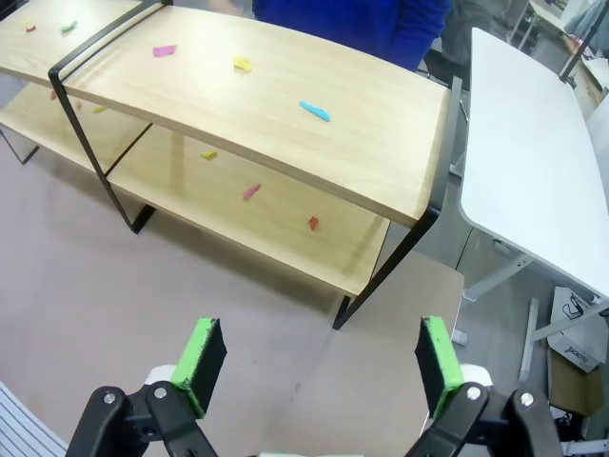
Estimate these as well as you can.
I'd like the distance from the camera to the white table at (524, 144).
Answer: 86.4 cm.
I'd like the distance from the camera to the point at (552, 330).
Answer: 128.3 cm.
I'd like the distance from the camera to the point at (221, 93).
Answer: 29.5 cm.
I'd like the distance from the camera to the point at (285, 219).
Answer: 44.7 cm.
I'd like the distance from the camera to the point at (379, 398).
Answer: 50.0 cm.
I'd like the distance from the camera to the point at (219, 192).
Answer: 45.5 cm.
